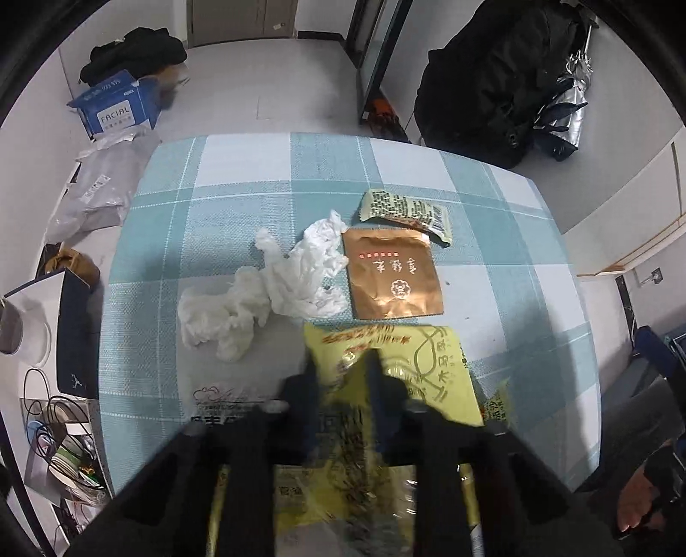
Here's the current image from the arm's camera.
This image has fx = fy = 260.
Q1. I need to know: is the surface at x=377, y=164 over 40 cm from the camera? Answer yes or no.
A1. No.

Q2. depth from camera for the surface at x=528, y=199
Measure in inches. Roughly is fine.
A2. Maybe 10 in.

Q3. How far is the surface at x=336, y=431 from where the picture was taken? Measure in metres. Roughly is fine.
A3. 0.12 m.

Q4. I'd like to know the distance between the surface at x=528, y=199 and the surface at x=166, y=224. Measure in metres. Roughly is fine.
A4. About 0.36 m apart.

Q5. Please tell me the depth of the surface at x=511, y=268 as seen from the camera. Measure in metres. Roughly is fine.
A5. It's roughly 0.20 m from the lens.

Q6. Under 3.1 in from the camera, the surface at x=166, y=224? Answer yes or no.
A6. No.

